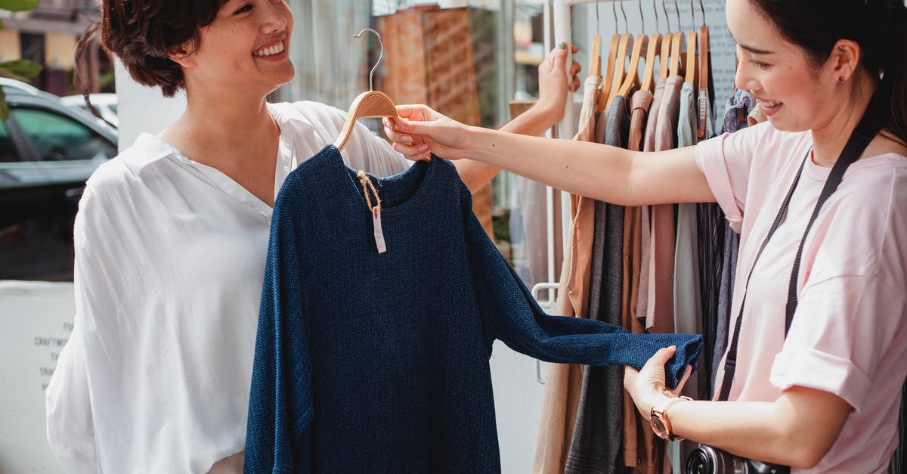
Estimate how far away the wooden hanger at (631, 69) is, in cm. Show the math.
Endpoints: (644, 35), (623, 96)
Actual size ≈ 14.1 cm
Size in the image = sqrt((644 - 623)^2 + (96 - 35)^2) = 65 px
Focal length ≈ 820 px
Depth = focal length * actual size / size in the image = 820 * 14.1 / 65 = 177.9 cm
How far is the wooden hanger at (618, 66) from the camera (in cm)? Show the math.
Endpoints: (628, 33), (607, 108)
Actual size ≈ 17.1 cm
Size in the image = sqrt((628 - 607)^2 + (108 - 33)^2) = 78 px
Depth = focal length * actual size / size in the image = 820 * 17.1 / 78 = 179.8 cm
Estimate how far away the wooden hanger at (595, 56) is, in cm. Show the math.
Endpoints: (595, 34), (595, 77)
Actual size ≈ 9.5 cm
Size in the image = 77 - 34 = 43 px
Depth = focal length * actual size / size in the image = 820 * 9.5 / 43 = 181.2 cm
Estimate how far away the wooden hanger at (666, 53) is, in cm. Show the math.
Endpoints: (667, 33), (662, 78)
Actual size ≈ 9.9 cm
Size in the image = sqrt((667 - 662)^2 + (78 - 33)^2) = 45 px
Depth = focal length * actual size / size in the image = 820 * 9.9 / 45 = 180.4 cm
